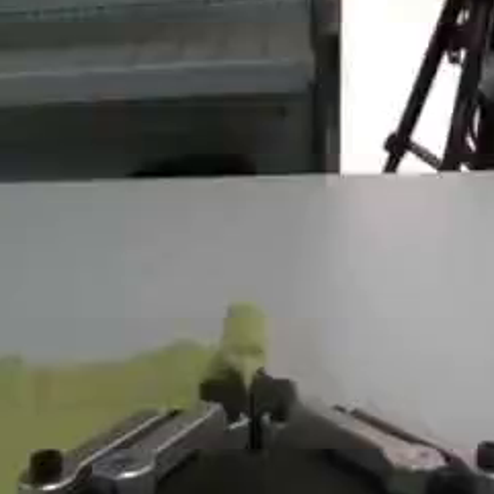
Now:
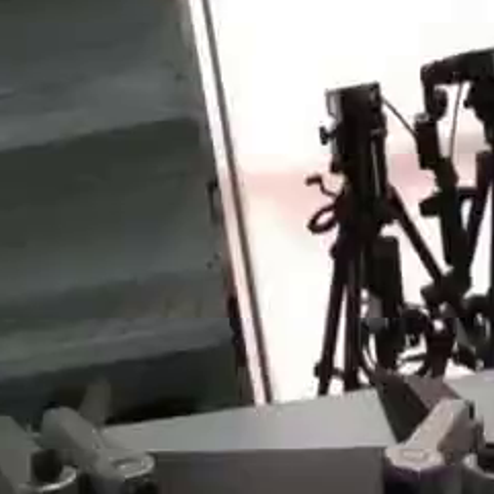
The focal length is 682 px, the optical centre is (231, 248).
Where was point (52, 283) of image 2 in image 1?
out of view
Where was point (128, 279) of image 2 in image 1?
[174, 2]
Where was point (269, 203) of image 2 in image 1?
out of view
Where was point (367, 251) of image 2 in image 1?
out of view
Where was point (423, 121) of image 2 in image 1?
out of view
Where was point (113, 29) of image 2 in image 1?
out of view
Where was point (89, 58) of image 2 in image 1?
out of view
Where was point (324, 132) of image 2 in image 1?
out of view
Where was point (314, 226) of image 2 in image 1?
out of view
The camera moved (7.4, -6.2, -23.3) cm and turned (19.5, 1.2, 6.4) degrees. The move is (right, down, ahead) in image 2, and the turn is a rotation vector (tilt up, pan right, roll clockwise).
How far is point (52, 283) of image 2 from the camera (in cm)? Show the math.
Match in image 1: out of view, so can't triangulate
Estimated depth ≈ 144.4 cm
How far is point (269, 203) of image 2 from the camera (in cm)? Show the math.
Match in image 1: out of view, so can't triangulate
Estimated depth ≈ 142.8 cm
